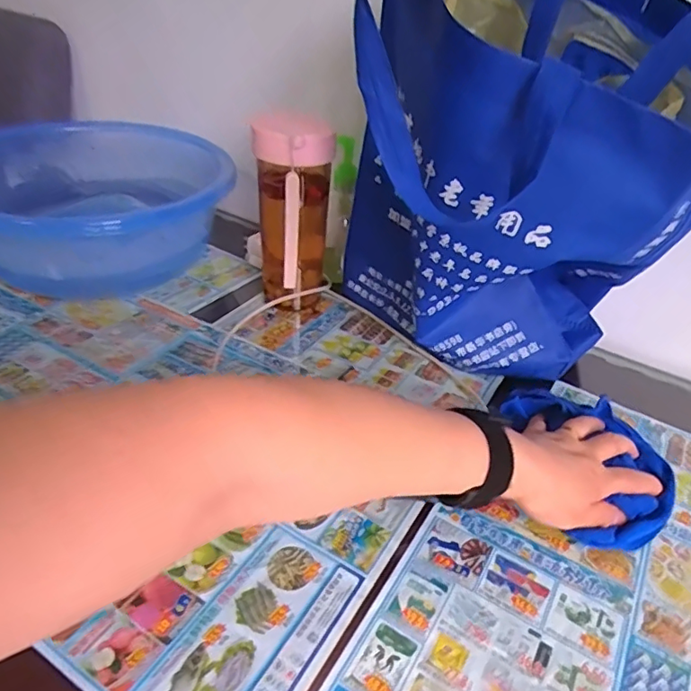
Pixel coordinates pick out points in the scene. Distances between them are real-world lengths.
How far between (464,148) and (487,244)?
2.75 inches

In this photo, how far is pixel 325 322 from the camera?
62.7 centimetres

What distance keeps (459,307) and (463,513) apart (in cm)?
19.2

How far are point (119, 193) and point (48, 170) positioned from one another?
9.6cm

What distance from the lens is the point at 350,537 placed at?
1.310 feet

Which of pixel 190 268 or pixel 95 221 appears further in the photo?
pixel 190 268

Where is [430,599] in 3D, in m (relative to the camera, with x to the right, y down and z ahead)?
(0.057, 0.168, 0.365)

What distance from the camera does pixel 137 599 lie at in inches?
13.86

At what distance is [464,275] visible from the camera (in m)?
0.434

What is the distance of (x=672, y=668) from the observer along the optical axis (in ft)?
1.104

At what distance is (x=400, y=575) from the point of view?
376mm

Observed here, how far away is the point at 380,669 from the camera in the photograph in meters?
0.329

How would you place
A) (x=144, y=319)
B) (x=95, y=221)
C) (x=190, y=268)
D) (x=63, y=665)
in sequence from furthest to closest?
(x=190, y=268), (x=144, y=319), (x=95, y=221), (x=63, y=665)

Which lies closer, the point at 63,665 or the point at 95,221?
the point at 63,665

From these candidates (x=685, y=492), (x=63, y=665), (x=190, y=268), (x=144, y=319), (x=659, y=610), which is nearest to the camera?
(x=63, y=665)

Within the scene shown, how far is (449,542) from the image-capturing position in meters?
0.401

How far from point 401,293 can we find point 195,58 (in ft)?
1.982

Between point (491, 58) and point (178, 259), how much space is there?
417mm

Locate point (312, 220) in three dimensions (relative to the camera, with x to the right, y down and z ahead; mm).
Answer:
(-35, -133, 595)

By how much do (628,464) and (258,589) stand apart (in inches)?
11.62

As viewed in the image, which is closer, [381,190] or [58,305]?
[381,190]

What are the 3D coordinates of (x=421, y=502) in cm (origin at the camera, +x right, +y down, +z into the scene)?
(5.9, 12.1, 42.5)

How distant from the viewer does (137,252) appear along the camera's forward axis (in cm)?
58.3
